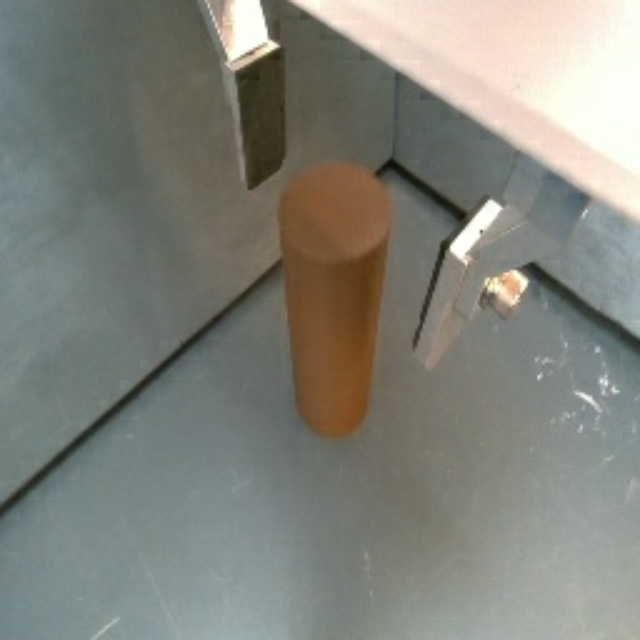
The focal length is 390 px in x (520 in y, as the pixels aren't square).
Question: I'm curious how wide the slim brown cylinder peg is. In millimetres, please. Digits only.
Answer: 34

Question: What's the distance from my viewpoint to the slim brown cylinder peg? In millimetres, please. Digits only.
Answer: 136

